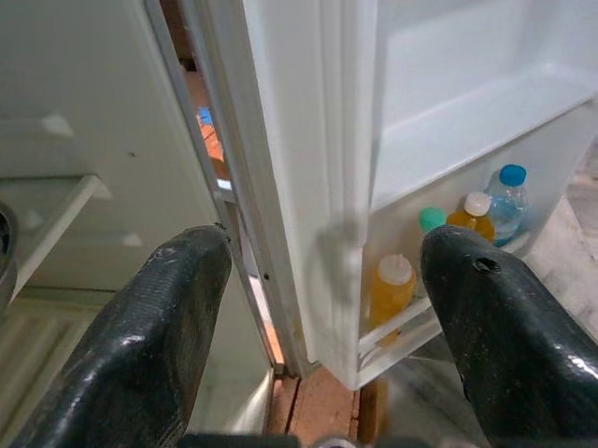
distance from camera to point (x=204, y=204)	32.8 centimetres
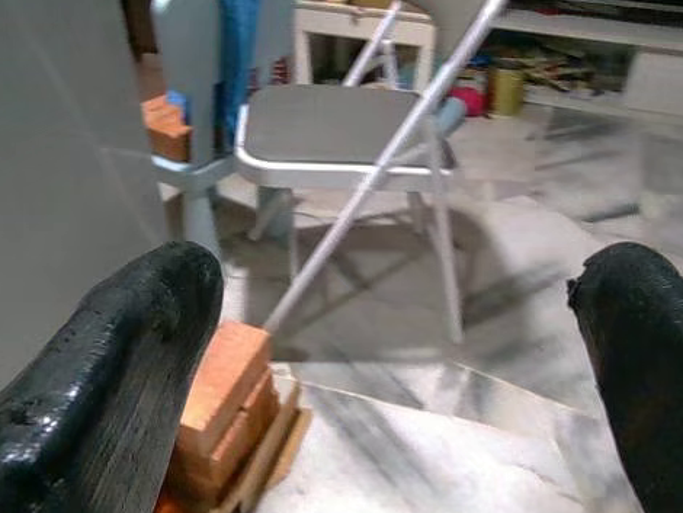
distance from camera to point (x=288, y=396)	101.0 centimetres
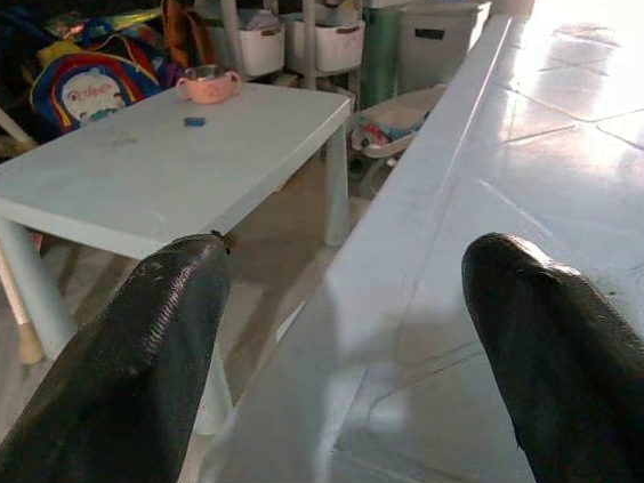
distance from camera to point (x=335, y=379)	12.9 centimetres
